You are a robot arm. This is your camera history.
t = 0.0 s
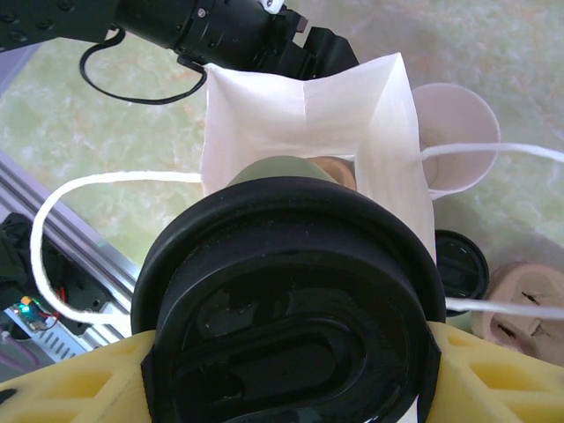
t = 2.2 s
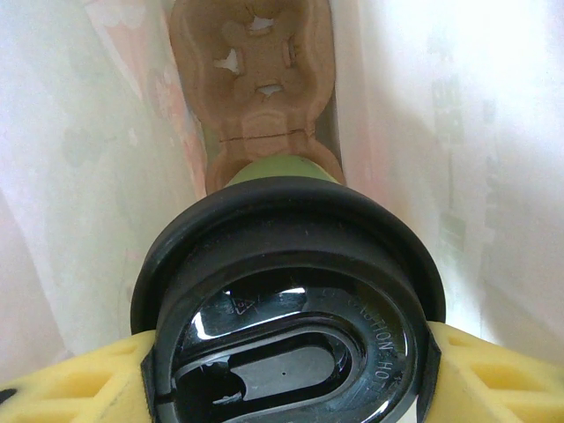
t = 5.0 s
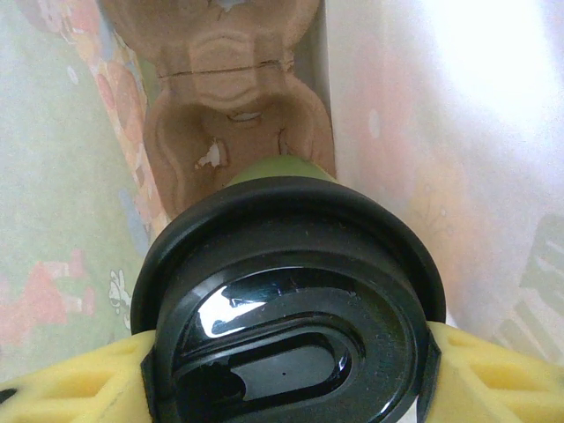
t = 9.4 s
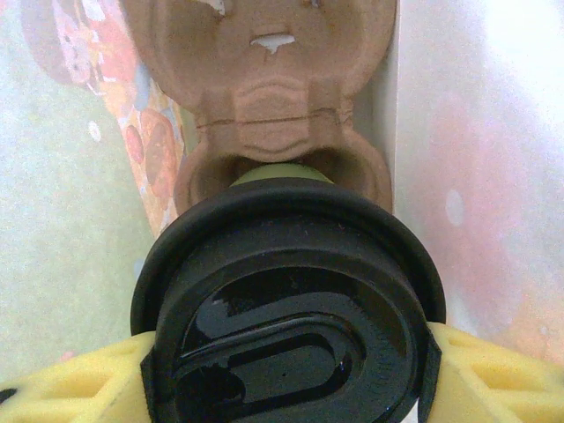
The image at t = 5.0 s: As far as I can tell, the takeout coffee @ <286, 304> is 7.7 centimeters from the camera.
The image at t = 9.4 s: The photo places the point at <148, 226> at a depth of 14.1 centimeters.
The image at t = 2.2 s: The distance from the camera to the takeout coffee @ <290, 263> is 7.1 centimeters.
